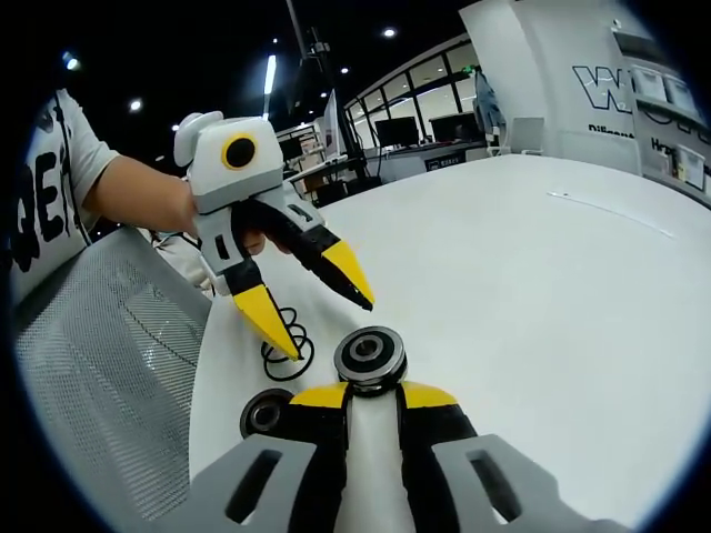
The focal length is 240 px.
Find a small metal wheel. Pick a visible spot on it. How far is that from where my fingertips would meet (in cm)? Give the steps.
Where the fingertips would meet: at (374, 379), depth ≈ 12.5 cm
Small metal wheel: at (369, 360), depth ≈ 12.4 cm
Ahead = object depth − fingertip depth = 12.4 − 12.5 = -0.1 cm
Right of the fingertips ≈ -0.3 cm
Down from the fingertips ≈ -1.3 cm
Total distance = √(ahead² + right² + down²) = √((-0.1)² + (-0.3)² + (-1.3)²) = 1.3 cm
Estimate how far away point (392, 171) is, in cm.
223.5
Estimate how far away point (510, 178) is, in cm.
46.4
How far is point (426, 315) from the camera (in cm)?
17.1
